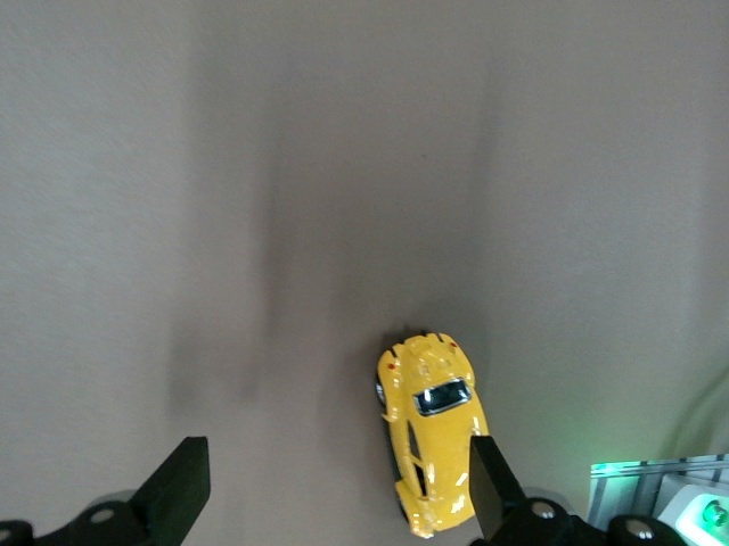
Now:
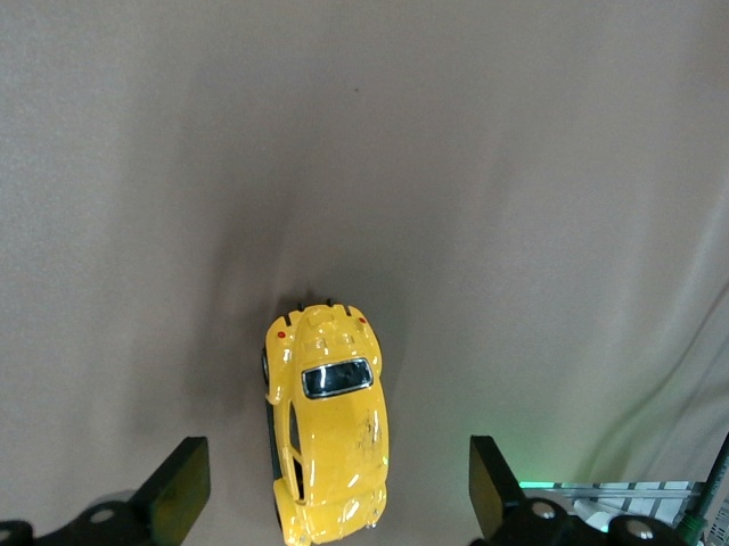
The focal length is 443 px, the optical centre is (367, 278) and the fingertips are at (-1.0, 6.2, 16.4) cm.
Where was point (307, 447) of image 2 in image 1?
[426, 455]
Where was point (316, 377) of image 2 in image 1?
[425, 398]
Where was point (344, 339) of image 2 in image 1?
[442, 364]
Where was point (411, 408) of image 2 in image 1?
[501, 410]
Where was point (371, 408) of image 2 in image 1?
[472, 418]
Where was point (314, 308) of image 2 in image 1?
[413, 340]
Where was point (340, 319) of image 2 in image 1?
[435, 346]
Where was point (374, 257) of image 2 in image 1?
[455, 289]
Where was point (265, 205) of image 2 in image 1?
[363, 261]
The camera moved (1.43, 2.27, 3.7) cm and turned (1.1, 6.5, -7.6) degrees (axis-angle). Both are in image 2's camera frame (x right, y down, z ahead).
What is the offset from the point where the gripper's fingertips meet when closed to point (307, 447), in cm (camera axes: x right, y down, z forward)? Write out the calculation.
Same point in image 1: (426, 455)
Lens distortion: small
With the camera's turn undone = (426, 455) rotated by (-1.1, -6.5, 7.6) degrees = (351, 467)
Disparity in x = 351 - 307 = 44 px
Pixels from centre = 351 - 367 = -16 px
Depth = (focal length × move right - pixels from centre × move ahead) / disparity = (443 × 1.43 - (-16) × 3.7) / 44 = (633.49 - (-59.2)) / 44 = 692.69 / 44 = 15.7 cm
Right of the camera = (x - centre x) × depth / focal length = (307 - 367) × 15.7 / 443 = -2.1 cm
Down from the camera = (y - centre y) × depth / focal length = (447 - 278) × 15.7 / 443 = 6.0 cm
Offset = (right, down, depth) - fingertips = (-2.1, 6.0, 15.7) - (-1.0, 6.2, 16.4) = (-1.1, -0.2, -0.7) cm
Would the fingertips close on that exact spot? yes
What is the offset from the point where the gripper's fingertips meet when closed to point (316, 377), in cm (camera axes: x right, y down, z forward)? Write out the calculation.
Same point in image 1: (425, 398)
Lens distortion: small
With the camera's turn undone = (425, 398) rotated by (-1.1, -6.5, 7.6) degrees = (358, 410)
Disparity in x = 358 - 316 = 42 px
Pixels from centre = 358 - 367 = -9 px
Depth = (focal length × move right - pixels from centre × move ahead) / disparity = (443 × 1.43 - (-9) × 3.7) / 42 = (633.49 - (-33.3)) / 42 = 666.79 / 42 = 15.9 cm
Right of the camera = (x - centre x) × depth / focal length = (316 - 367) × 15.9 / 443 = -1.8 cm
Down from the camera = (y - centre y) × depth / focal length = (377 - 278) × 15.9 / 443 = 3.6 cm
Offset = (right, down, depth) - fingertips = (-1.8, 3.6, 15.9) - (-1.0, 6.2, 16.4) = (-0.8, -2.6, -0.5) cm
Would the fingertips close on that exact spot? no
